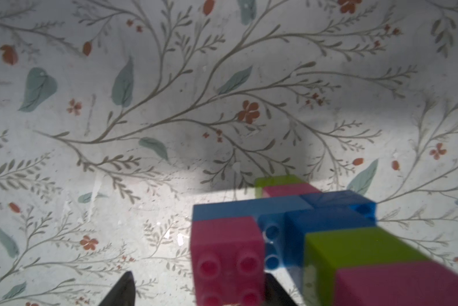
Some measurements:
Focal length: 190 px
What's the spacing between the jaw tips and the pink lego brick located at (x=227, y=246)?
0.030 m.
